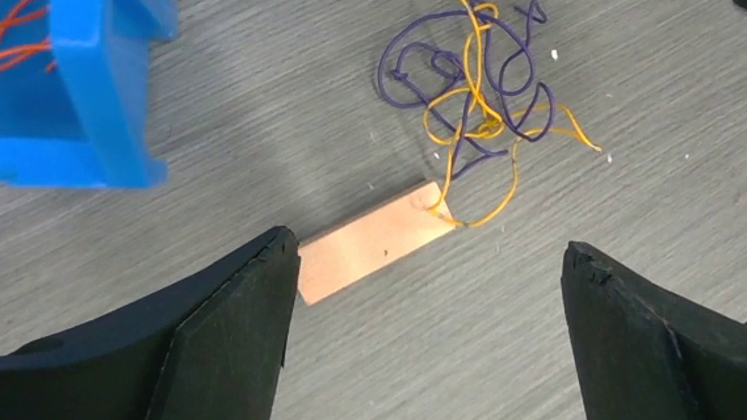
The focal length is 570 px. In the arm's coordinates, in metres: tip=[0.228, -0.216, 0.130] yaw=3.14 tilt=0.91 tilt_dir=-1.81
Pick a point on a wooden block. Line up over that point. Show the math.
Wooden block: pixel (356, 248)
Going straight down, the gripper lands at: (364, 223)
Offset right in the picture ≈ -0.003 m
Offset up in the picture ≈ -0.011 m
Picture right, in the arm's axes = (cos(yaw), sin(yaw)) = (cos(3.14), sin(3.14)) = (-1.000, 0.002)
Picture up, in the arm's axes = (-sin(yaw), cos(yaw)) = (-0.002, -1.000)
Move = offset right × picture right + offset up × picture up = -0.003 × (-1.000, 0.002) + (-0.011) × (-0.002, -1.000) = (0.003, 0.011) m
Target = tip + move = (0.228, -0.216) + (0.003, 0.011) = (0.231, -0.205) m
Distance to move = √(0.003² + 0.011²) = 0.011 m
Lined up already (within 0.02 m)? 0.011 < 0.02, so yes
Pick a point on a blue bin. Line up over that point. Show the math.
Blue bin: pixel (62, 146)
Going straight down, the gripper lands at: (364, 223)
Offset right in the picture ≈ -0.102 m
Offset up in the picture ≈ 0.029 m
Picture right, in the arm's axes = (cos(yaw), sin(yaw)) = (cos(3.14), sin(3.14)) = (-1.000, 0.002)
Picture up, in the arm's axes = (-sin(yaw), cos(yaw)) = (-0.002, -1.000)
Move = offset right × picture right + offset up × picture up = -0.102 × (-1.000, 0.002) + 0.029 × (-0.002, -1.000) = (0.102, -0.029) m
Target = tip + move = (0.228, -0.216) + (0.102, -0.029) = (0.330, -0.245) m
Distance to move = √(0.102² + (-0.029)²) = 0.106 m
Lined up already (within 0.02 m)? 0.106 ≥ 0.02, so no
